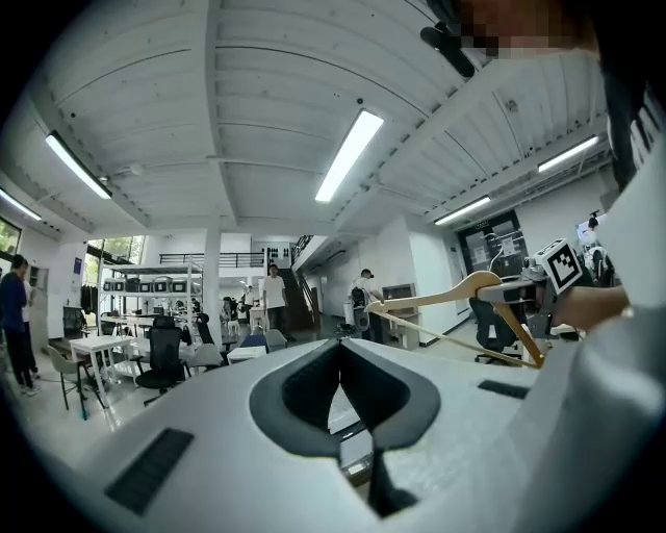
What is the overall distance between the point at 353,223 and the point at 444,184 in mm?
2018

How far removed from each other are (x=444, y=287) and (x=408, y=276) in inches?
43.16

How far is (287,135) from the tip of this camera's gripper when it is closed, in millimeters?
1857

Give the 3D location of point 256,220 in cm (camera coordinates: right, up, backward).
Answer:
(-150.1, 84.2, -276.4)

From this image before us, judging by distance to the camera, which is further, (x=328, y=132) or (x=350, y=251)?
(x=350, y=251)

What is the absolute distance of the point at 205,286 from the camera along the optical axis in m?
2.161

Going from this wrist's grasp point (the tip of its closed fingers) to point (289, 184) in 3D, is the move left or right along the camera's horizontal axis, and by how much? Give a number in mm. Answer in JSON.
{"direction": "left", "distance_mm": 652}

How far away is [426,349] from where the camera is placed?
8.171 ft

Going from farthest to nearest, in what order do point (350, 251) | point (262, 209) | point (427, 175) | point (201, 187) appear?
point (350, 251)
point (262, 209)
point (427, 175)
point (201, 187)

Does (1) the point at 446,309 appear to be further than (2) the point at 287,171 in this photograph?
Yes

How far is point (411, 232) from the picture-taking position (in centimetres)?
308.9

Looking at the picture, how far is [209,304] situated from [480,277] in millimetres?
3073

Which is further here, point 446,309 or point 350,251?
point 350,251

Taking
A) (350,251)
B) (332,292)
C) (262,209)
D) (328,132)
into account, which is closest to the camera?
(328,132)

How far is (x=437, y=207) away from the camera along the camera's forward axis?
3037 mm

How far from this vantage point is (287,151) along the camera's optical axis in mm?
1484

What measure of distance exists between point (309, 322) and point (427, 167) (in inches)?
200.52

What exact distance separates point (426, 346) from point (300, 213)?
3.540 metres

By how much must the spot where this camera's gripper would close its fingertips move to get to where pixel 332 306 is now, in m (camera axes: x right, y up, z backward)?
(-0.105, -1.602, -5.851)

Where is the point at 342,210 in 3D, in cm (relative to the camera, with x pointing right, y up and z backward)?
(15.2, 102.6, -292.3)

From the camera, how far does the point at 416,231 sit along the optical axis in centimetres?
317.7

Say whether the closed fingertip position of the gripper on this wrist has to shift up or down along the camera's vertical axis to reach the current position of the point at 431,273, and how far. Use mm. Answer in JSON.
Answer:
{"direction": "down", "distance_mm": 146}

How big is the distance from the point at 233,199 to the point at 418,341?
13.657 ft

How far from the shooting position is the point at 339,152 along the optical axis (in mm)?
1201

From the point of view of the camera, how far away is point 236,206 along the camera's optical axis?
91.24 inches

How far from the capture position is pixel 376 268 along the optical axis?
12.881 feet

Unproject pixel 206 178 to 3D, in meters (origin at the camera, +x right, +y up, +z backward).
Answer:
(-1.680, 1.122, -1.563)
